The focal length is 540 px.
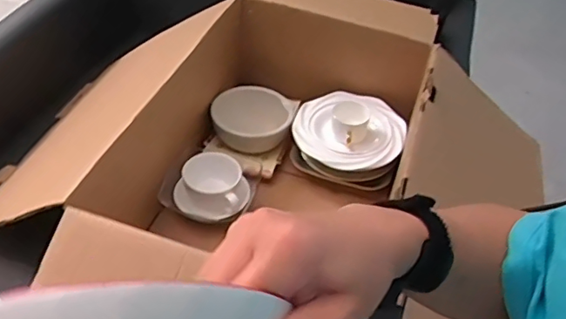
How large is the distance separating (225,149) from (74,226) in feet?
1.557

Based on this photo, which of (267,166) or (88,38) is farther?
(88,38)

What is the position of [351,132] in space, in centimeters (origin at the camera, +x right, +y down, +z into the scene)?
(13.0, -5.2, 101.3)

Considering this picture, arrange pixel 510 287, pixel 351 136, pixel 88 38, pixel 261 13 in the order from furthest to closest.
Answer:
pixel 88 38, pixel 261 13, pixel 351 136, pixel 510 287

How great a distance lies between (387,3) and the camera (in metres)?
1.116

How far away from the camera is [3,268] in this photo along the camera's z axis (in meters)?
1.053

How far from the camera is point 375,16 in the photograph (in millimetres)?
1064

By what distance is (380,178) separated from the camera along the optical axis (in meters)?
1.003

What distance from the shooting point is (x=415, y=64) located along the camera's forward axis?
1094 mm

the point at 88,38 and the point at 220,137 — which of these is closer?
the point at 220,137

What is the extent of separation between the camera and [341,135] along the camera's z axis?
101.9 cm

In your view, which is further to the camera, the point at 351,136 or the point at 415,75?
the point at 415,75

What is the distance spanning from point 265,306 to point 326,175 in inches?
31.98

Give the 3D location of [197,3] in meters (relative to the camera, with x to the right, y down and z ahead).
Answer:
(-0.267, -0.485, 1.691)

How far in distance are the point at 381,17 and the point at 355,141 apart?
0.851 ft

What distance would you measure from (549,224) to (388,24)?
29.84 inches

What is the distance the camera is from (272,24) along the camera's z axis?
113.8 centimetres

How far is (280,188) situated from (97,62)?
21.74 inches

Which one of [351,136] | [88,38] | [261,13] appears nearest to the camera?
[351,136]

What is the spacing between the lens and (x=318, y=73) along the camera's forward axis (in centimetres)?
121.1

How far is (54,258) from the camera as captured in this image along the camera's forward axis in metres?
0.638

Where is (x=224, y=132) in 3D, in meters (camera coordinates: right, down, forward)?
(-0.117, -0.055, 1.080)

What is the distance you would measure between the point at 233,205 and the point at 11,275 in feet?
1.627
